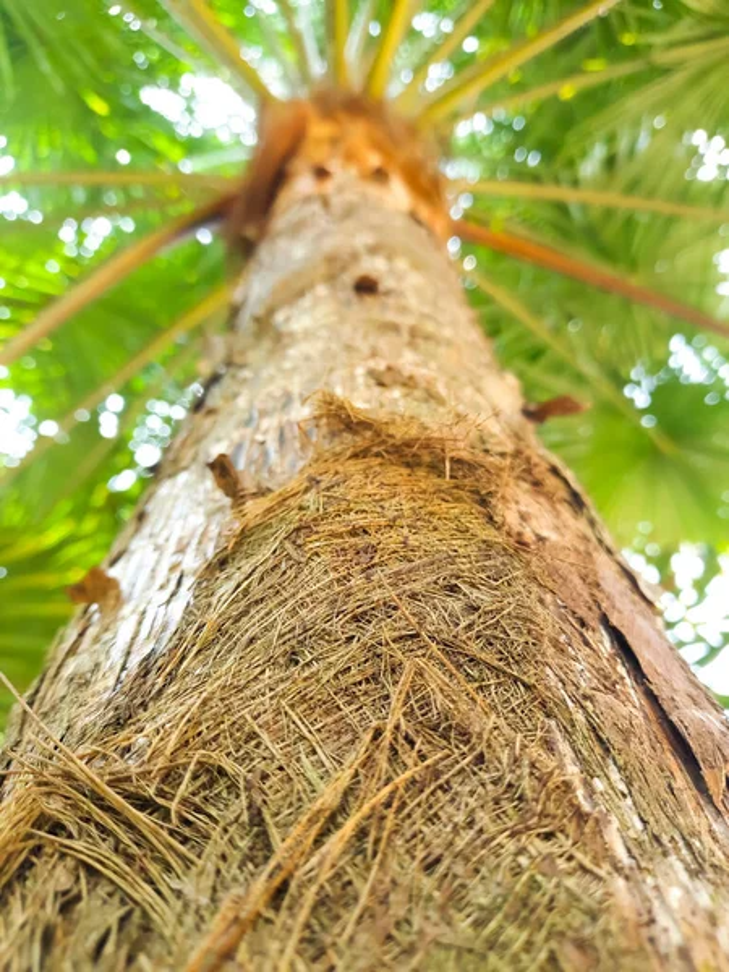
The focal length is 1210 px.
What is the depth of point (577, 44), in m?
3.085
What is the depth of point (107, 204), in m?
3.144
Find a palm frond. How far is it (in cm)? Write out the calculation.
Location: (566, 353)
Endpoints: (468, 271), (676, 452)
Apparent size = sqrt((676 - 468)**2 + (452 - 271)**2) = 276 px
Physical size ~ 75.0 cm
Distance from the camera = focal length * physical size / apparent size = 1210 * 75.0 / 276 = 328.8 cm
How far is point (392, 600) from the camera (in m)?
1.689
